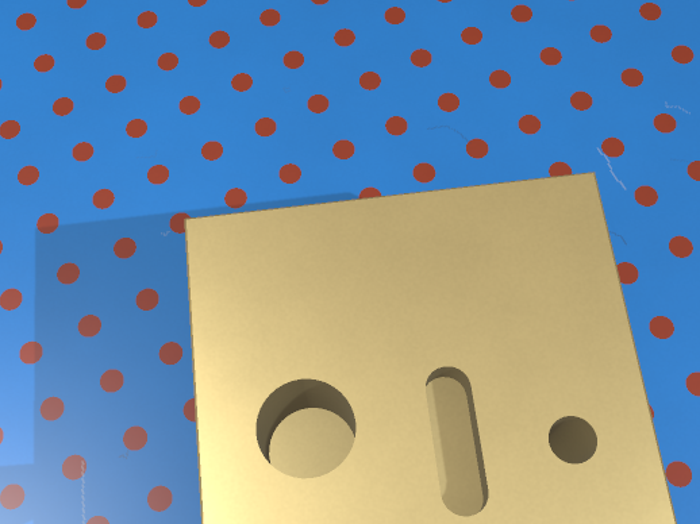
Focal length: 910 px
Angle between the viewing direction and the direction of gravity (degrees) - 22°
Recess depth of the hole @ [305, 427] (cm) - 2.6 cm
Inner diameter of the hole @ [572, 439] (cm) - 0.9 cm
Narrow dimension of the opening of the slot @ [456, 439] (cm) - 0.9 cm
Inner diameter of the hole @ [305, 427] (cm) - 1.9 cm
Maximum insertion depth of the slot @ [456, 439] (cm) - 0.8 cm
